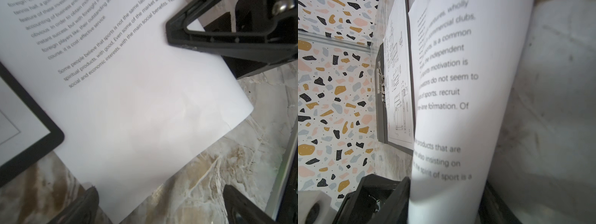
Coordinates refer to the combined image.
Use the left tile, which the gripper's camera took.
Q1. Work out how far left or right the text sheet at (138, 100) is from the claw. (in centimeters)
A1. left 1.6 centimeters

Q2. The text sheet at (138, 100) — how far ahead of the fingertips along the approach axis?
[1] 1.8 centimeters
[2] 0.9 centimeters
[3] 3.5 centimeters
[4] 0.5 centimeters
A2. 3

